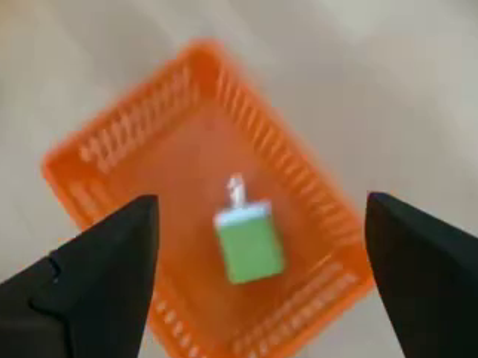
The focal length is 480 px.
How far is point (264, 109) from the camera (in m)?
0.25
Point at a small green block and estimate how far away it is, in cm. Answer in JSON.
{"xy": [248, 239], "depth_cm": 26.1}
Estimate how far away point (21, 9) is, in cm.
33.2
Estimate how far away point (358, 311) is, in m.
0.28
